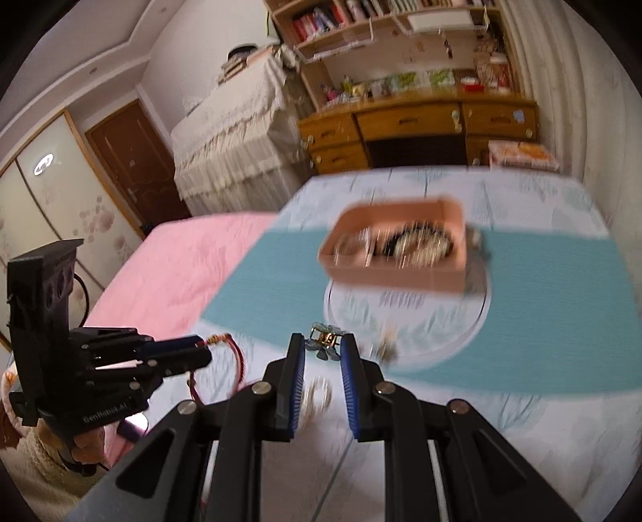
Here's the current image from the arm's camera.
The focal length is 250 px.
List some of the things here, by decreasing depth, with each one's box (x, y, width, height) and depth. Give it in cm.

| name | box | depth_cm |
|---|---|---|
| white lace cover | [171, 56, 136, 144] | 126.6 |
| wooden desk | [299, 89, 239, 85] | 111.6 |
| pink bedspread | [86, 212, 190, 127] | 85.2 |
| small hair clip | [370, 328, 27, 37] | 23.6 |

